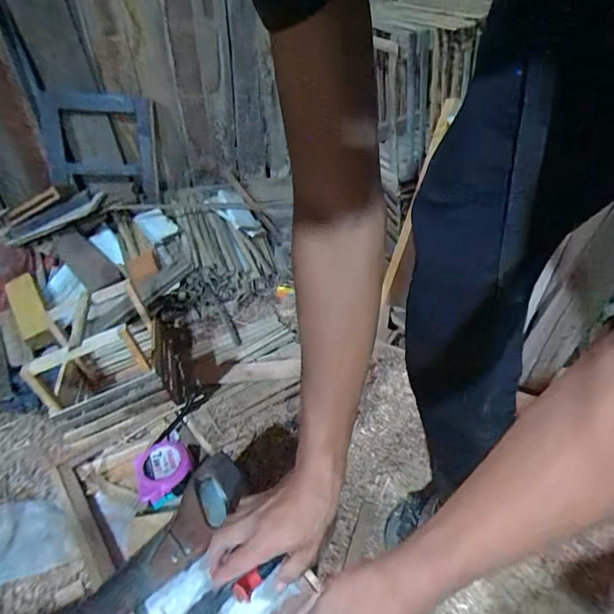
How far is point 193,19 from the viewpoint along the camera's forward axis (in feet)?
4.461

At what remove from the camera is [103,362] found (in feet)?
3.653

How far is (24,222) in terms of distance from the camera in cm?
146.9

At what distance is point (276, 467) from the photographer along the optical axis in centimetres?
86.2

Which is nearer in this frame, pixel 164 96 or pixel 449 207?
pixel 449 207

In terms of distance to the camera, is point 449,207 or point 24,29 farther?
point 24,29

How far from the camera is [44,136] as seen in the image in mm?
1414

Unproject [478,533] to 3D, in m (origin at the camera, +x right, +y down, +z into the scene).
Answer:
(0.105, 0.139, 0.263)

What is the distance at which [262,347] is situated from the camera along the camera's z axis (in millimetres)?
1164

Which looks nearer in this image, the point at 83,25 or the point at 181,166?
the point at 83,25

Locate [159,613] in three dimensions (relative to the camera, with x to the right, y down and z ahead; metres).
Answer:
(-0.163, 0.339, 0.474)

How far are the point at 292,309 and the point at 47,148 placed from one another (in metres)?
0.986

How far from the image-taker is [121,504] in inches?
22.92

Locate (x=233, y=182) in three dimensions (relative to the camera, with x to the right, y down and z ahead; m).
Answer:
(-0.290, -0.494, 1.697)

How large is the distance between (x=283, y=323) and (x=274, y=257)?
0.353 metres

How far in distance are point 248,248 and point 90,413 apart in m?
0.764

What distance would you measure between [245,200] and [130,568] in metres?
1.399

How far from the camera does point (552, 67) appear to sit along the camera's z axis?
37.1cm

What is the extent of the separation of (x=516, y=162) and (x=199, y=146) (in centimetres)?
142.6

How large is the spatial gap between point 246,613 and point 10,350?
1034 mm

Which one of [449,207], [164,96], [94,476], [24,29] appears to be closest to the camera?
[449,207]

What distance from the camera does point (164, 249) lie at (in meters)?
1.387

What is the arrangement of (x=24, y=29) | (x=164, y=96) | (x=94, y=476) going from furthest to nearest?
(x=164, y=96), (x=24, y=29), (x=94, y=476)
